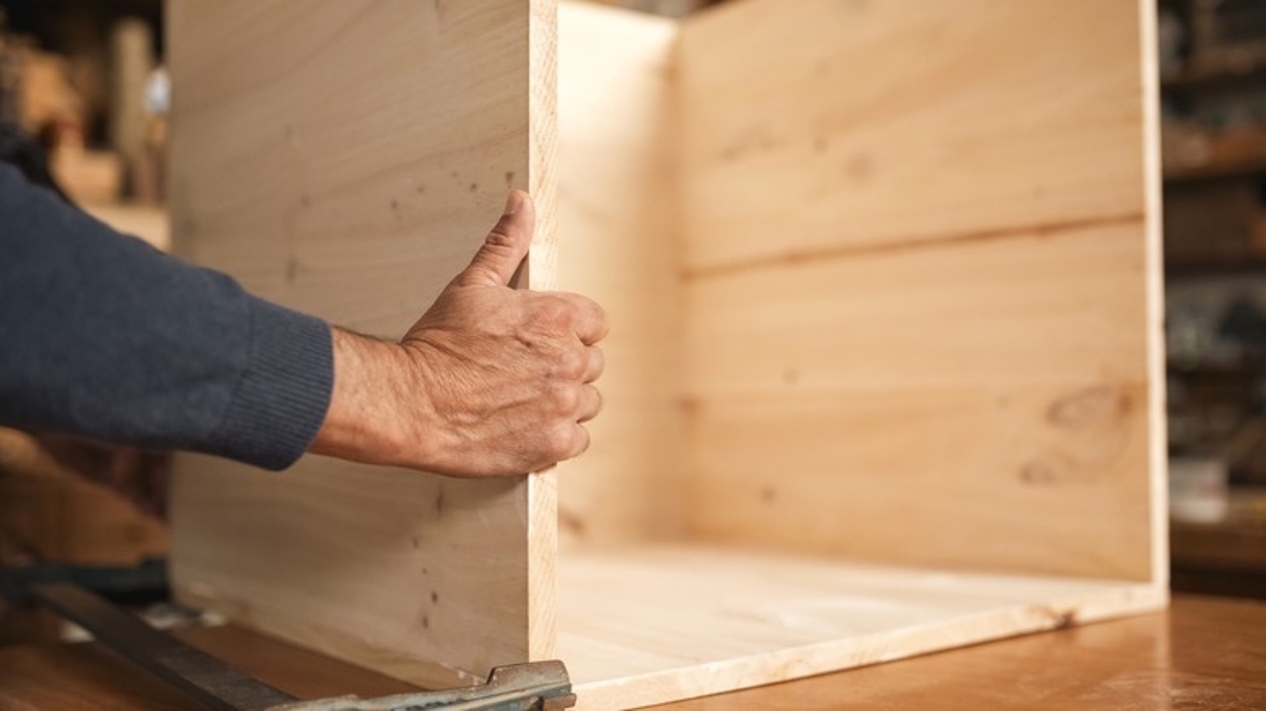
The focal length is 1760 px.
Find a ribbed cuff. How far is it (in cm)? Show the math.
Position in the image: (279, 388)
Edges: (258, 465), (301, 314)
Size in pixels = √((301 − 258)² + (465 − 314)²) = 157 px
True size ≈ 8.5 cm
Depth = focal length × true size ÷ size in pixels = 1760 × 8.5 ÷ 157 = 95.3 cm
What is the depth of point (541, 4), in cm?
103.3
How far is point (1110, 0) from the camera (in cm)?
138.4
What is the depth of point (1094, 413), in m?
1.385
